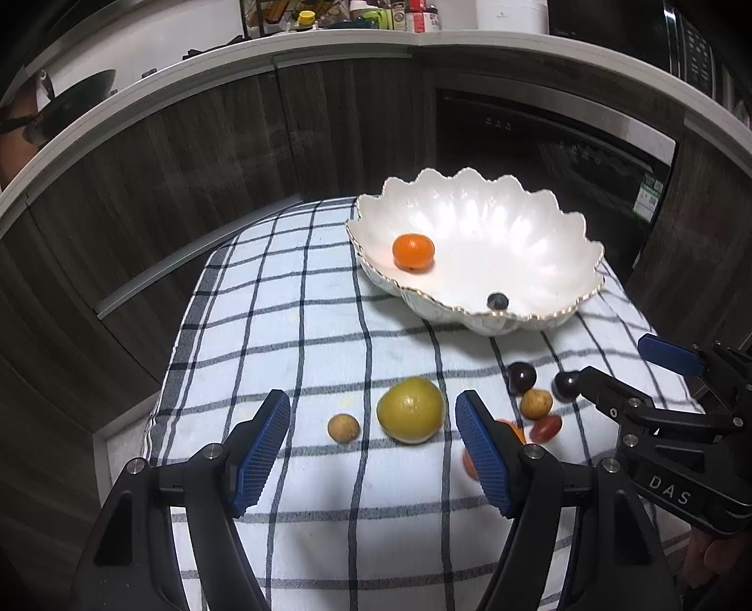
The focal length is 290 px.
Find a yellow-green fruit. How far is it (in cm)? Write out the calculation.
Pixel: (410, 416)
Edge pixels: (384, 432), (440, 391)
Size in pixels = √((440 - 384)² + (432 - 391)²) = 69 px
Physical size ≈ 4.7 cm
Distance = focal length · physical size / size in pixels = 290 · 4.7 / 69 = 19.8 cm
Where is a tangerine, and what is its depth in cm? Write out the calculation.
Pixel: (412, 252)
Edge pixels: (392, 253), (434, 253)
Size in pixels = 434 - 392 = 42 px
Physical size ≈ 4.6 cm
Distance = focal length · physical size / size in pixels = 290 · 4.6 / 42 = 31.8 cm
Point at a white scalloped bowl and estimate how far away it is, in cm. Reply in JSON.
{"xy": [541, 226], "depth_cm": 32.4}
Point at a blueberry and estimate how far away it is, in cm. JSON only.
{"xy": [497, 300], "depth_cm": 26.4}
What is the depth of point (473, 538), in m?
0.15
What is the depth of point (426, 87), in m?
0.58
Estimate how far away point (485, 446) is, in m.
0.08
